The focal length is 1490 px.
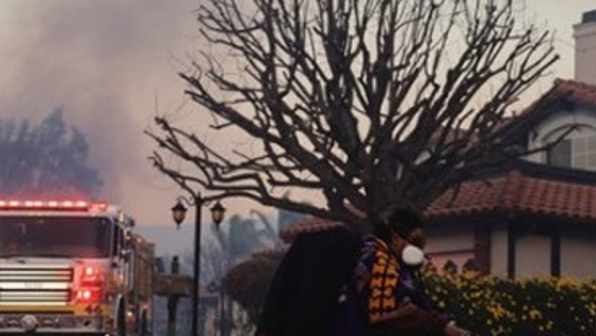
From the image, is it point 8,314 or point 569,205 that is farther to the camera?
point 569,205

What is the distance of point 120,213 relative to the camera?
2701cm

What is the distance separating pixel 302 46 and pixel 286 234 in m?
8.20

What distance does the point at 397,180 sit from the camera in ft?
96.7

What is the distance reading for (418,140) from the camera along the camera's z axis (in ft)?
97.2

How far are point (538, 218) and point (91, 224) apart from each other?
10065mm

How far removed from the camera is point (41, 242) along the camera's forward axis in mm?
26284

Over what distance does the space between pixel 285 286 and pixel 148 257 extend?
24658 mm

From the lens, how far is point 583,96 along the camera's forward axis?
3703cm

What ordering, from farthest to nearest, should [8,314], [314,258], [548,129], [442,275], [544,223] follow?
[548,129] → [544,223] → [8,314] → [442,275] → [314,258]

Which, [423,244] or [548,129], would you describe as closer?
[423,244]

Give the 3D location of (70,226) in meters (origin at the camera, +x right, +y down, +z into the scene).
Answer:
(-3.98, 1.03, 26.36)

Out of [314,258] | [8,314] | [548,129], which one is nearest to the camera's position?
[314,258]

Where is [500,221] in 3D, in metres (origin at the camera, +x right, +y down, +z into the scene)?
(4.35, 1.15, 31.78)

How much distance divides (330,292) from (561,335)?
38.9ft

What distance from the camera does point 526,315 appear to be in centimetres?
1963

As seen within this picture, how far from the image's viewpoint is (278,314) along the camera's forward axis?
8.80 metres

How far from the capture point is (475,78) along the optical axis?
30.6 meters

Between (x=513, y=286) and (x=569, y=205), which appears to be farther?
(x=569, y=205)

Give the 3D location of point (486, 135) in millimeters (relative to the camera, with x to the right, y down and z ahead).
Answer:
(3860, -669, 30438)

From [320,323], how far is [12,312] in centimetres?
1859

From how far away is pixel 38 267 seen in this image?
2627 cm

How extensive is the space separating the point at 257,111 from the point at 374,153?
9.12ft
